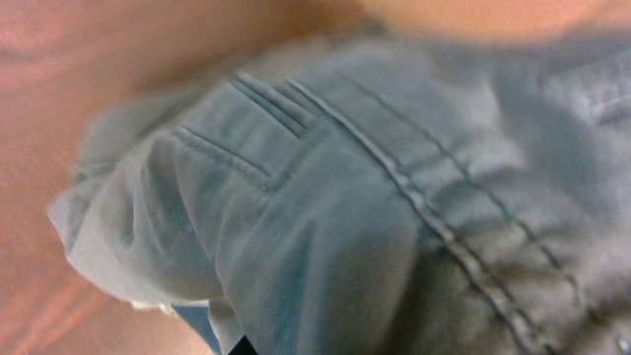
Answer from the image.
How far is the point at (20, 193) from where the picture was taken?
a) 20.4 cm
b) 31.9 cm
b) 31.9 cm

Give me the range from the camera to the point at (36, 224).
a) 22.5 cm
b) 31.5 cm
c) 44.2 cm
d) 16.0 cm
b) 31.5 cm

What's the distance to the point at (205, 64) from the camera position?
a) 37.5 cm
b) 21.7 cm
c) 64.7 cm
a) 37.5 cm

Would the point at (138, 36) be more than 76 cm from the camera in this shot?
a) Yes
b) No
b) No

